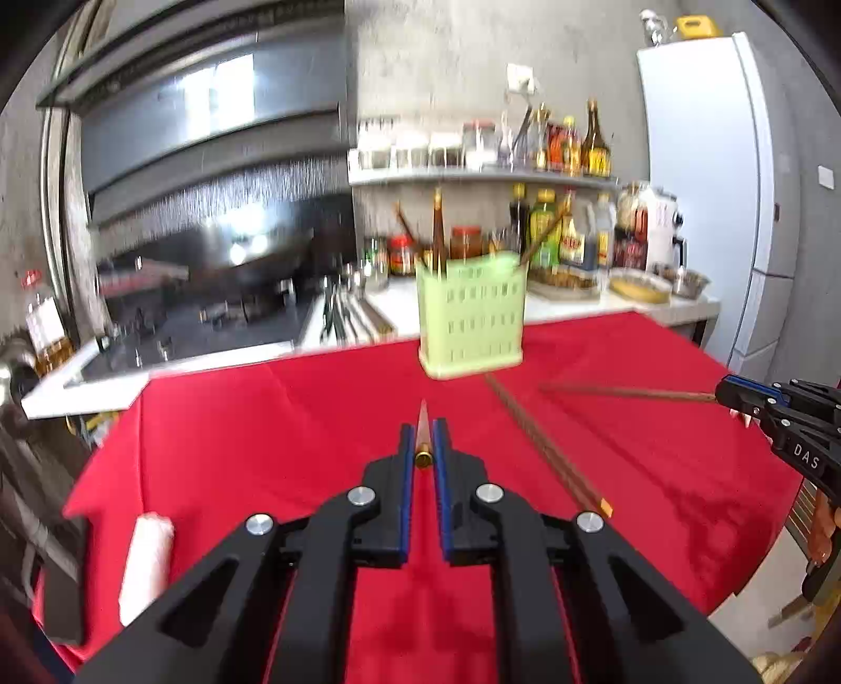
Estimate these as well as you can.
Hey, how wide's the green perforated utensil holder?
About 0.137 m.

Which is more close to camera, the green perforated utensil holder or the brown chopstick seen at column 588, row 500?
The brown chopstick.

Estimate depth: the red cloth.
About 0.305 m.

